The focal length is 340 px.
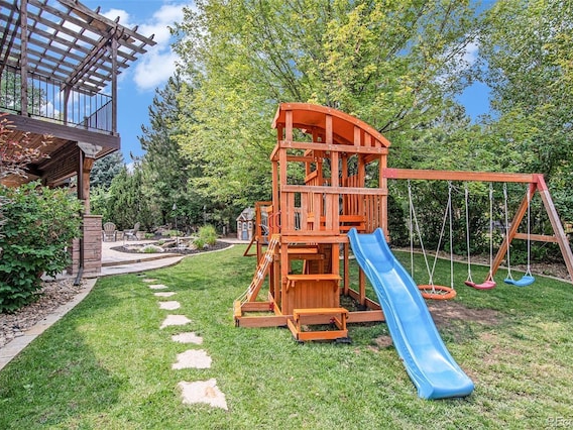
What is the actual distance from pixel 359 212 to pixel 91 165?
244 inches

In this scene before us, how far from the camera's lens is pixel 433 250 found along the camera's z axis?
11.8 metres

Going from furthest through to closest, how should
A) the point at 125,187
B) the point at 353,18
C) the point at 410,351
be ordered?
the point at 125,187, the point at 353,18, the point at 410,351

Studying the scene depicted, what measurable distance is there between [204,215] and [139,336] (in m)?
16.0

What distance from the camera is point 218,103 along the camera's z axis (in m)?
7.28

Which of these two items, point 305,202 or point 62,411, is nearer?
point 62,411

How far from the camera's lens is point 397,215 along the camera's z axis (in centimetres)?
1293

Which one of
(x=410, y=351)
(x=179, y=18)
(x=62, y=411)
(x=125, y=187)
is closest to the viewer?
(x=62, y=411)

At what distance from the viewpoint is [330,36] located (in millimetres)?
6141

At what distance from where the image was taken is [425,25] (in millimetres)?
7180

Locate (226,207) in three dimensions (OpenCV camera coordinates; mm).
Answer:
(-3374, -427, 19094)

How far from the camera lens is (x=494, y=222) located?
1134 centimetres

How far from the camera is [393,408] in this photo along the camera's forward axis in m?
2.54

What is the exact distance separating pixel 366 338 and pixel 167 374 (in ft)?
7.37

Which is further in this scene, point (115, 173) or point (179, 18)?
point (115, 173)

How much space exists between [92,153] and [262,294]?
5.01 m

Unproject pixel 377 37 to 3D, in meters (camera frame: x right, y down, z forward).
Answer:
(1.80, -3.48, 6.65)

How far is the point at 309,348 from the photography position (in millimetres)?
3672

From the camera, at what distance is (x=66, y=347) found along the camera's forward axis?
3.51 metres

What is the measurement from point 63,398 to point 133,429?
0.78 m

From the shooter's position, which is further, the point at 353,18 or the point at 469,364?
the point at 353,18

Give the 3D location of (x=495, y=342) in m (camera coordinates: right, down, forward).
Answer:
(2.45, 1.49, 3.94)

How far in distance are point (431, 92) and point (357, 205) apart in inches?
130
